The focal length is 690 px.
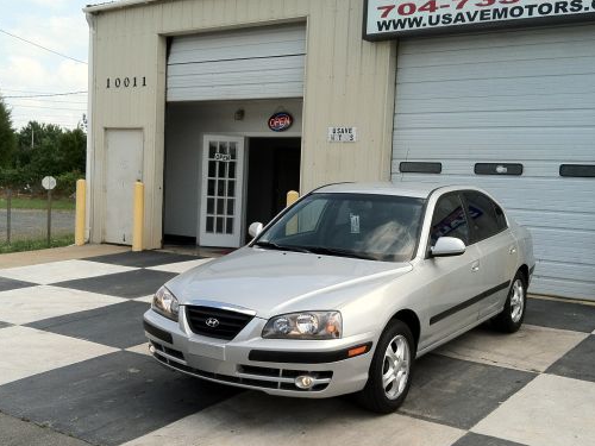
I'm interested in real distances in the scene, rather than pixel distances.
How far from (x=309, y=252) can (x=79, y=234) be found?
9947 millimetres

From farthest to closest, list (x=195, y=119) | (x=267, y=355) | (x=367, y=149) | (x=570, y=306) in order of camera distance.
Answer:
(x=195, y=119) → (x=367, y=149) → (x=570, y=306) → (x=267, y=355)

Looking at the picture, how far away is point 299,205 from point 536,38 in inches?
205

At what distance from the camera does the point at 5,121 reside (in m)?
49.3

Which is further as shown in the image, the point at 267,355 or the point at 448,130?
the point at 448,130

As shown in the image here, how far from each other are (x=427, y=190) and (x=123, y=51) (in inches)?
382

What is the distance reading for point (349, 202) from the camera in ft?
19.6

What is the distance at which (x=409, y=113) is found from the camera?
35.2 ft

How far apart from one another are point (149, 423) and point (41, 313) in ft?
12.3

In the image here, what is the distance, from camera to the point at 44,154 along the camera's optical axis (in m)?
48.2

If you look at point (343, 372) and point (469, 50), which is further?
point (469, 50)

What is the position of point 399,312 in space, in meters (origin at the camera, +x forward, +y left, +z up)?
(4.77, -0.70, -0.62)

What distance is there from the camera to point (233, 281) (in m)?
4.85

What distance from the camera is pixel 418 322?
16.5ft

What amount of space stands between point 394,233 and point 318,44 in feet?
21.4

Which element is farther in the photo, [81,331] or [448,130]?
[448,130]

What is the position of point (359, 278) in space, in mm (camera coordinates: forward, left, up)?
(4787, -434, -388)

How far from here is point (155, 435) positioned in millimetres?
4420

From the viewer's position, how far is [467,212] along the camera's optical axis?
20.6 feet

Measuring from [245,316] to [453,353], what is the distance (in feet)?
8.91

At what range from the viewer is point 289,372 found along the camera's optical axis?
14.2 feet

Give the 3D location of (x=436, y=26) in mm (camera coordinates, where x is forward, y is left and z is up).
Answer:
(9989, -2005, 2839)

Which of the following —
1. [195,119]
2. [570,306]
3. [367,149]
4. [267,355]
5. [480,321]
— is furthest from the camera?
[195,119]
